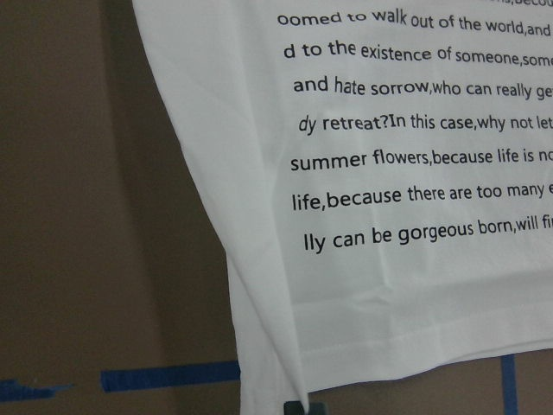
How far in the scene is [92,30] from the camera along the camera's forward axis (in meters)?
0.22

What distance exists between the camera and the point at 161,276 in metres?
0.21

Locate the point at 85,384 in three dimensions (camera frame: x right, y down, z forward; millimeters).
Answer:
(-93, 85, 195)

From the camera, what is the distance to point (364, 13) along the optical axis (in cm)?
24.7

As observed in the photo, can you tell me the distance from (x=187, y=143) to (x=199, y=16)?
76 mm

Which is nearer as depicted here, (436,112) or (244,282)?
(244,282)

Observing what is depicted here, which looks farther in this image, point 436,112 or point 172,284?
point 436,112

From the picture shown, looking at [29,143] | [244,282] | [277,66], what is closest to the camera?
[244,282]

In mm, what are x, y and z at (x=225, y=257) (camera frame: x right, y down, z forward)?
(-28, 26, 219)

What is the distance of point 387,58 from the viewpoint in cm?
24.5

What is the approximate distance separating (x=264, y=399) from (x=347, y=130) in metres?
0.15

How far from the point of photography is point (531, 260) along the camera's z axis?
254 mm

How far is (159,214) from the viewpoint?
21.3 cm

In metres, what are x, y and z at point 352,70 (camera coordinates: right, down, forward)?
(0.044, -0.082, 0.237)

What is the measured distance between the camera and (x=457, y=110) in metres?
0.25

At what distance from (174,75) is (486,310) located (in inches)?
8.93

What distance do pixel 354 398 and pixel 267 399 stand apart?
0.216 ft

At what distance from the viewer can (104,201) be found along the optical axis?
20.8 centimetres

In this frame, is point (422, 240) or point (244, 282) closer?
point (244, 282)

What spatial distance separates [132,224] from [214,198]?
0.169 ft

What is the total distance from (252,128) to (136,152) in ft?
0.21

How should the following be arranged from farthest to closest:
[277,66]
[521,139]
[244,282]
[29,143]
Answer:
[521,139] > [277,66] > [29,143] > [244,282]

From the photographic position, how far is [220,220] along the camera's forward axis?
188mm
